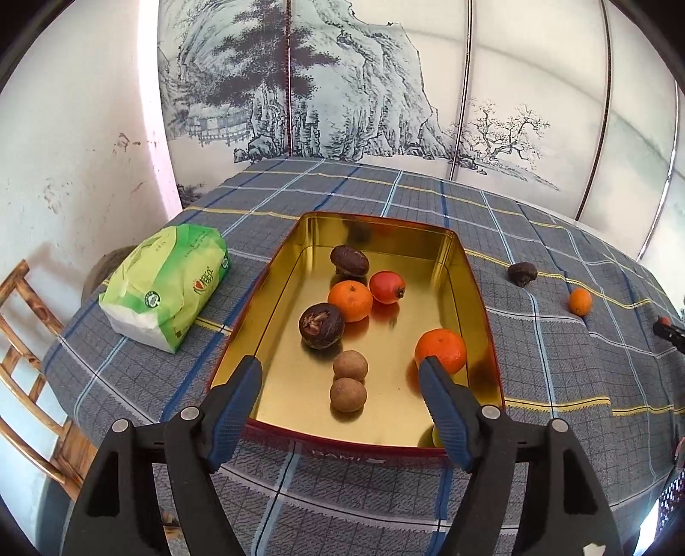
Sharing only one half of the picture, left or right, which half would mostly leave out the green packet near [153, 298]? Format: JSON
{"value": "right"}
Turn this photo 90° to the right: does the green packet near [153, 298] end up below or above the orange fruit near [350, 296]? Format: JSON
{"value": "above"}
